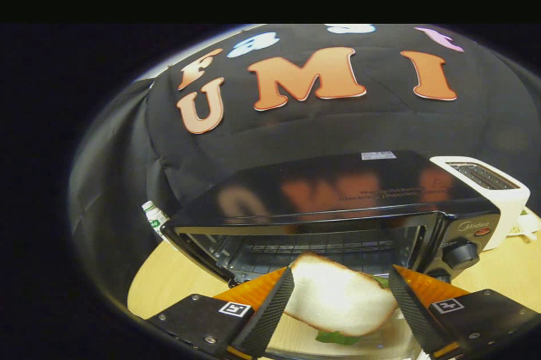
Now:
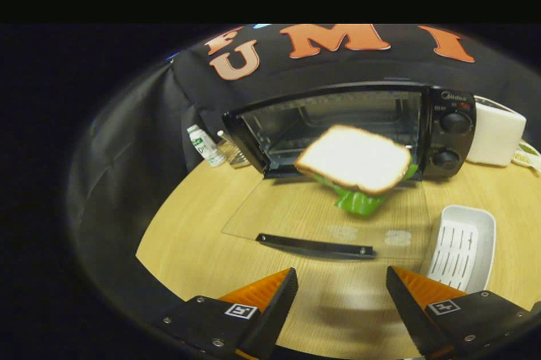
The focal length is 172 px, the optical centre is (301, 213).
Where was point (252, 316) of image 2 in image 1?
on the gripper
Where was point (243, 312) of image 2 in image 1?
on the gripper
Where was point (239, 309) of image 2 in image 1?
on the gripper
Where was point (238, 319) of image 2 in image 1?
on the gripper
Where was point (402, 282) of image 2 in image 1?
on the gripper
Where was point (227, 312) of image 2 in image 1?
on the gripper
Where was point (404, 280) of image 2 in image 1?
on the gripper
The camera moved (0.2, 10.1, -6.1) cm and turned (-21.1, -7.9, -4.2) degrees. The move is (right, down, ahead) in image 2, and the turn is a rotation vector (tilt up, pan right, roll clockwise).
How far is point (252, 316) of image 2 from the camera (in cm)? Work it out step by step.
Match in image 1: it moves with the camera, so can't triangulate
Depth by eye ≈ 6.7 cm
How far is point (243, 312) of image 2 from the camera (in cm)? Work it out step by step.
Match in image 1: it moves with the camera, so can't triangulate
Depth by eye ≈ 6.8 cm
